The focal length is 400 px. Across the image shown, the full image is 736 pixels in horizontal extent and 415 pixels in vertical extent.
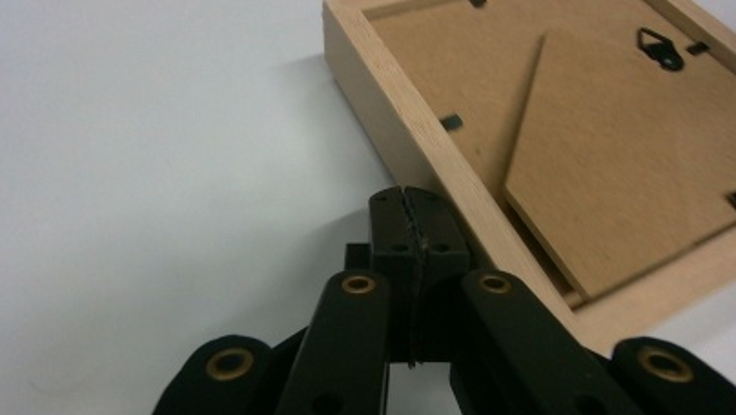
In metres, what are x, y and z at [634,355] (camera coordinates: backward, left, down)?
(-0.055, -0.038, 0.021)

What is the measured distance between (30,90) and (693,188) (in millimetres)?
214

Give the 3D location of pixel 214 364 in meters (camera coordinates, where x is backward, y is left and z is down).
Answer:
(-0.055, 0.022, 0.022)

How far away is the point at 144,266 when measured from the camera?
10.9cm

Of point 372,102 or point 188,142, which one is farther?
point 188,142

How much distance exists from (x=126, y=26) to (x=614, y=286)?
19.0cm

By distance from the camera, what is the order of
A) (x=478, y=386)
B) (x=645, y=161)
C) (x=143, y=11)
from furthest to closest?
1. (x=143, y=11)
2. (x=645, y=161)
3. (x=478, y=386)

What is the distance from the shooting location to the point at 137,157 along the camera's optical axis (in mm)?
127

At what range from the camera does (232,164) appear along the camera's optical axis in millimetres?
127

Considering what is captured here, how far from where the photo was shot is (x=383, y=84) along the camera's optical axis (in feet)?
0.327

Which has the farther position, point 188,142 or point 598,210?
point 188,142

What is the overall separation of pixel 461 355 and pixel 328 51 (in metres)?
0.111

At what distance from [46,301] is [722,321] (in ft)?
0.607

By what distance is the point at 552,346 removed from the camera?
5.5cm

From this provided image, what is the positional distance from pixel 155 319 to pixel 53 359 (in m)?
0.024

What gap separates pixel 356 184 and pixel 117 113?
0.285 feet

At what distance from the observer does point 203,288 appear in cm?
10.7

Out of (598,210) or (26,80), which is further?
(26,80)

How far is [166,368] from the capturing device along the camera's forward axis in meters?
0.096

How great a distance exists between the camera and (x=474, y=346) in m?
0.067

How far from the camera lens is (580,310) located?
0.081m

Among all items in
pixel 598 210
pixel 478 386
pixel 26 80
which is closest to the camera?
pixel 478 386

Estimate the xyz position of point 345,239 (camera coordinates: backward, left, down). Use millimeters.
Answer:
(-117, 7, 9)
